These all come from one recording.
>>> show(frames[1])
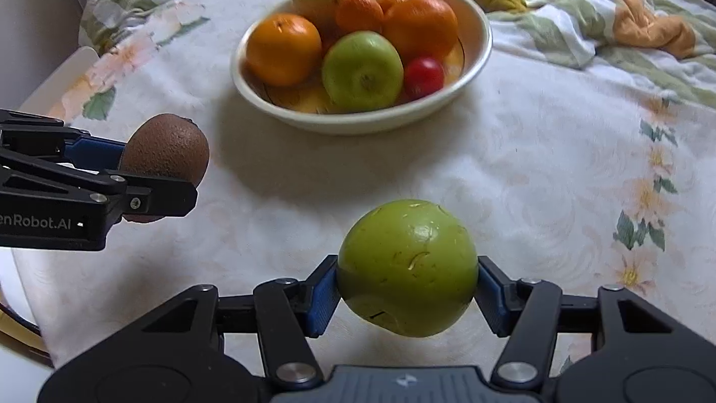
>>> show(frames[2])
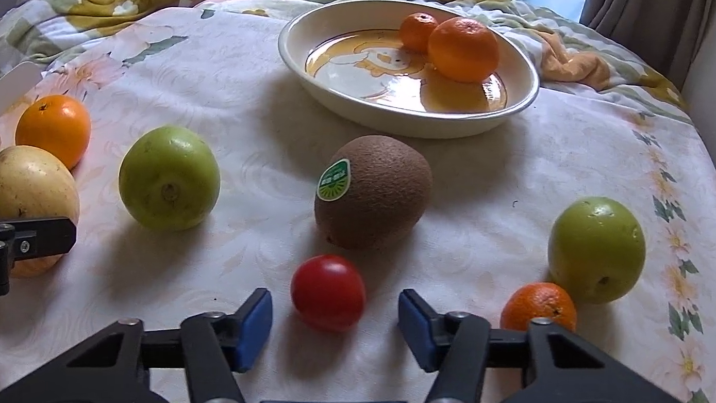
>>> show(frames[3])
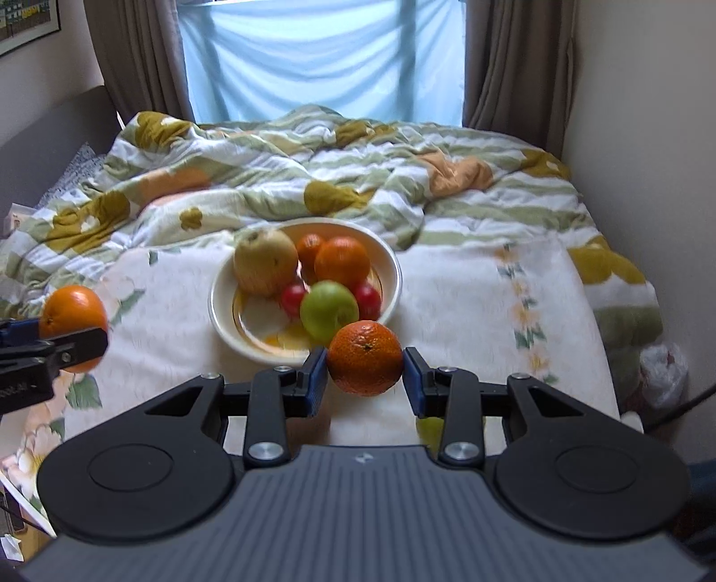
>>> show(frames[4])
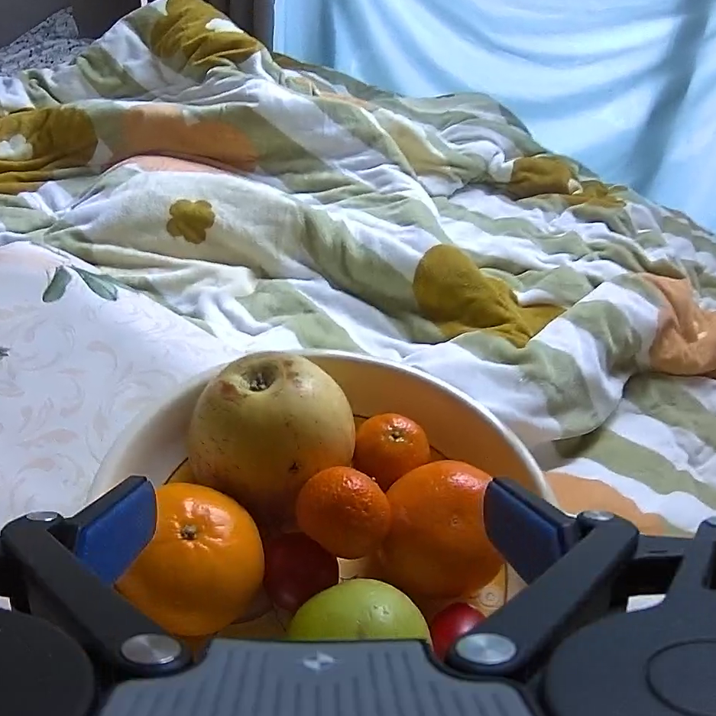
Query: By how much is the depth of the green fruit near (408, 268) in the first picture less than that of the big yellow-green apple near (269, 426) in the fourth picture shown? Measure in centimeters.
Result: 10.1 cm
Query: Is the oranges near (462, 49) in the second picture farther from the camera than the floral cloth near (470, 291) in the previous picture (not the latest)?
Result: no
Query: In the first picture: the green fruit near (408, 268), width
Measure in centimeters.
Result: 4.7 cm
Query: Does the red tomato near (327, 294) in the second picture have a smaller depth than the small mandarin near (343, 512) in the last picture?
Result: yes
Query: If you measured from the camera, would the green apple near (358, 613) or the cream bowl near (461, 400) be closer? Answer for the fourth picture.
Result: the green apple
